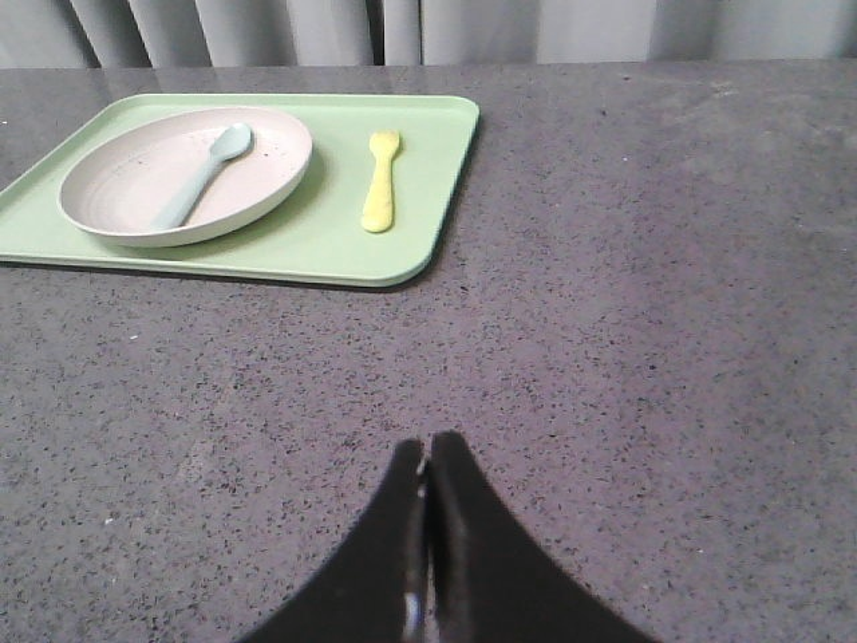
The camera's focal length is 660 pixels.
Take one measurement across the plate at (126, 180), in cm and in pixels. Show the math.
Physical size ≈ 19.1 cm
Edge pixels: (60, 210), (311, 147)
Apparent size = √((311 - 60)² + (210 - 147)²) = 259 px
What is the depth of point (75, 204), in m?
0.506
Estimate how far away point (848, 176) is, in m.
0.475
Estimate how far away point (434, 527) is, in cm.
8.8
